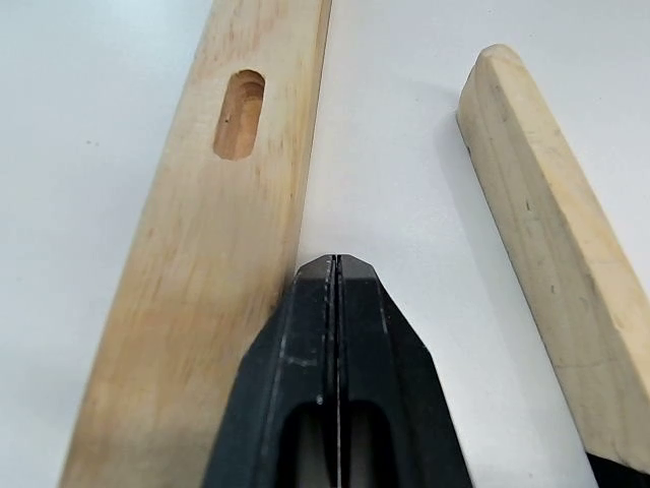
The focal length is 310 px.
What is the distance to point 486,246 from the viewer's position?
0.106 m

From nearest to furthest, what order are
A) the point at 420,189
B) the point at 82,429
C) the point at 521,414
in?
1. the point at 82,429
2. the point at 521,414
3. the point at 420,189

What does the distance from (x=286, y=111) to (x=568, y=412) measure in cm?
12.2

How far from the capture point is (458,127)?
122mm

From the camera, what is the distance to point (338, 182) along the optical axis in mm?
113

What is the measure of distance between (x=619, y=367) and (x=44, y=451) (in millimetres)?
149

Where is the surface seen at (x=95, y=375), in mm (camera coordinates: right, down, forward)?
(-51, 27, 67)

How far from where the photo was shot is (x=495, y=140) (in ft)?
0.350

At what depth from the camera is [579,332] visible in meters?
0.084

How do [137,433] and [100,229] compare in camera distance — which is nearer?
[137,433]

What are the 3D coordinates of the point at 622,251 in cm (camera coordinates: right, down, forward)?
(7.6, 0.0, 8.1)

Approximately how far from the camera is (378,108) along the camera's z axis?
0.123 m

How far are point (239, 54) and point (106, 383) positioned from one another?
0.325ft

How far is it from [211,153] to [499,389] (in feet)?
0.353

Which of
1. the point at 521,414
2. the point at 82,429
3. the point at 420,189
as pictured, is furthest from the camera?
the point at 420,189

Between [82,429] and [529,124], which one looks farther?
[529,124]

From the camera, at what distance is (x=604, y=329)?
3.03 inches

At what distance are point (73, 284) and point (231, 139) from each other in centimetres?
6.5

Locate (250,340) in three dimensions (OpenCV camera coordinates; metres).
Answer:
(-0.019, 0.020, 0.071)

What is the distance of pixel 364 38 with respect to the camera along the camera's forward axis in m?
0.133

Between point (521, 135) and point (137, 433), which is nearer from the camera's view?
point (137, 433)

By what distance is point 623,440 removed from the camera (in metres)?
0.074

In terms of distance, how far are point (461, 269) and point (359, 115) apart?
0.070m
